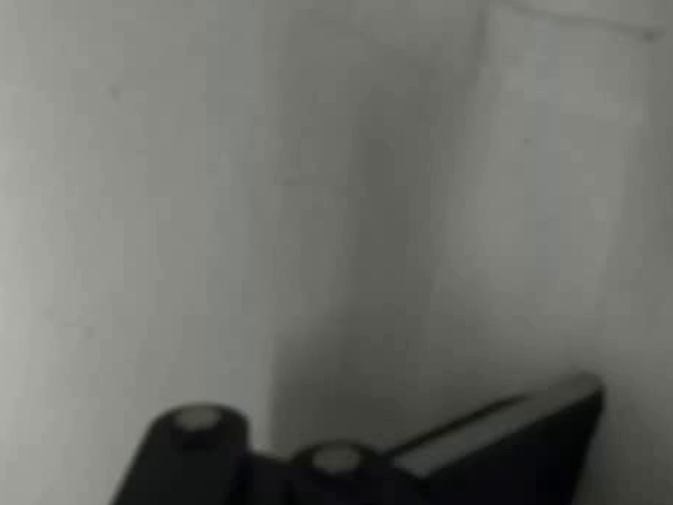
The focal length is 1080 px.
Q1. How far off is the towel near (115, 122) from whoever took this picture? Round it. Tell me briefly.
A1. 18 centimetres.

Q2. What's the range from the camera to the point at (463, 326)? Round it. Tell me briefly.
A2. 19 centimetres.

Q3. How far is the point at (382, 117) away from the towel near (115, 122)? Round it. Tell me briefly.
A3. roughly 4 centimetres

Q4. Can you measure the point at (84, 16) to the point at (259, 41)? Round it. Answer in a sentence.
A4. I'd say 3 centimetres.

